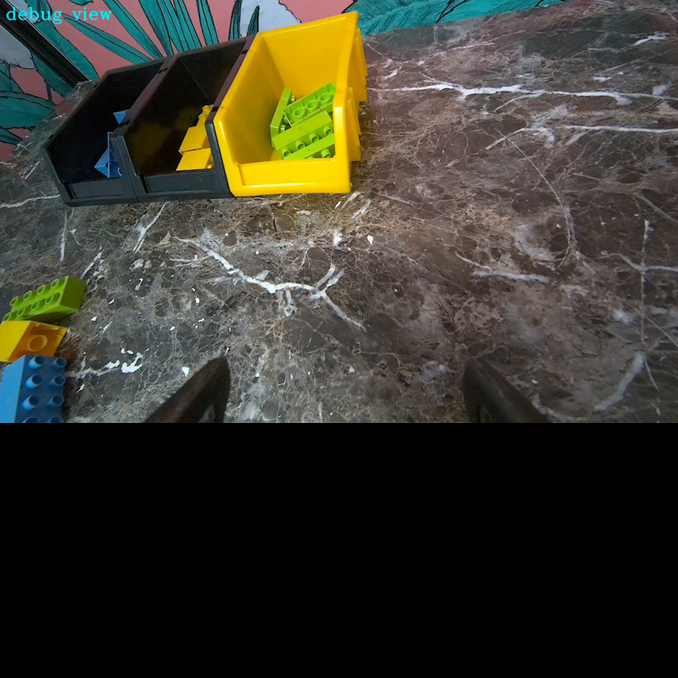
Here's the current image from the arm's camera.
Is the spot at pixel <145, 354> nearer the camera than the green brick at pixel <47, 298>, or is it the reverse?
spot at pixel <145, 354>

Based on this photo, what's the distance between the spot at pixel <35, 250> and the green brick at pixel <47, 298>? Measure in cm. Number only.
13.2

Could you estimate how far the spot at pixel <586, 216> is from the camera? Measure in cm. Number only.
19.3

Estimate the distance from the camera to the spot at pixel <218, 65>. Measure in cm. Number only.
34.5

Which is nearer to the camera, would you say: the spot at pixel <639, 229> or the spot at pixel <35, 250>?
spot at pixel <639, 229>

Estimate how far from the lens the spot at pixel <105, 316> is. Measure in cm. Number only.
26.5

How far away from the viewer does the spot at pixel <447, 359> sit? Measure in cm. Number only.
17.0

